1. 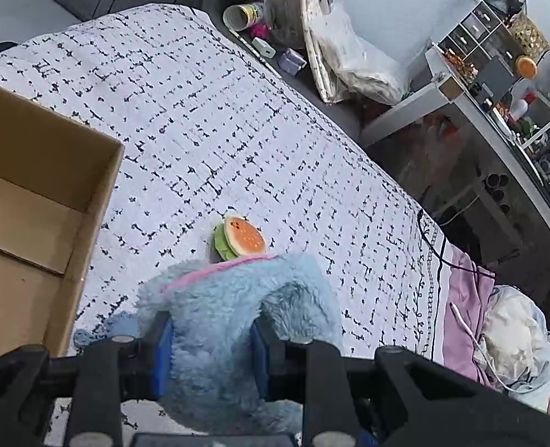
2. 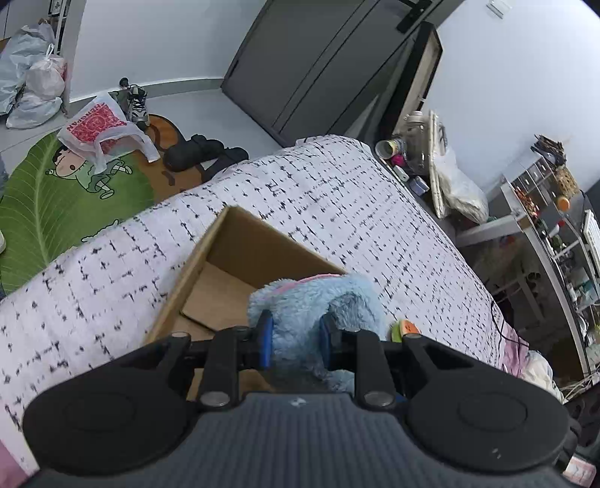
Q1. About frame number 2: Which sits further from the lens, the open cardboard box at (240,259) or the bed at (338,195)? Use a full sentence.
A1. Looking at the bed at (338,195) and the open cardboard box at (240,259), the one further back is the bed.

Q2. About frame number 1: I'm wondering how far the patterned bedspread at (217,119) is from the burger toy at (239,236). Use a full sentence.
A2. The estimated distance from the patterned bedspread at (217,119) to the burger toy at (239,236) is 21.5 cm.

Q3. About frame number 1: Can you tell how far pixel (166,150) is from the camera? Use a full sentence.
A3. From the lens, pixel (166,150) is about 43.6 cm away.

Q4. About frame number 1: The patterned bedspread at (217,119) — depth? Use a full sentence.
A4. The depth of the patterned bedspread at (217,119) is 53.5 cm.

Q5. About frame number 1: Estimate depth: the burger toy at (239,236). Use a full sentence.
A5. Measured from the camera, the burger toy at (239,236) is 38.7 cm away.

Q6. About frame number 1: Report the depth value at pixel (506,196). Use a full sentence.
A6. The camera sees pixel (506,196) at a depth of 104.8 cm.

